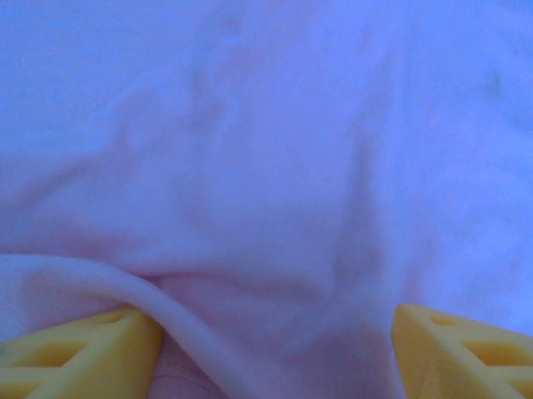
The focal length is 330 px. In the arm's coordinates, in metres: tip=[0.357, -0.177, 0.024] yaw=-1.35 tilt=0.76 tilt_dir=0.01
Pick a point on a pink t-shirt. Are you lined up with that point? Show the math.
Pink t-shirt: at (267, 167)
Going straight down, the gripper lands at: (270, 320)
Offset right in the picture ≈ -0.001 m
Offset up in the picture ≈ 0.050 m
Picture right, in the arm's axes = (cos(yaw), sin(yaw)) = (cos(-1.35), sin(-1.35)) = (0.219, -0.976)
Picture up, in the arm's axes = (-sin(yaw), cos(yaw)) = (0.976, 0.219)
Move = offset right × picture right + offset up × picture up = -0.001 × (0.219, -0.976) + 0.050 × (0.976, 0.219) = (0.049, 0.012) m
Goal = tip + move = (0.357, -0.177) + (0.049, 0.012) = (0.406, -0.165) m
Distance to move = √(0.049² + 0.012²) = 0.050 m
Lined up (within 0.02 m)? 0.050 ≥ 0.02, so no
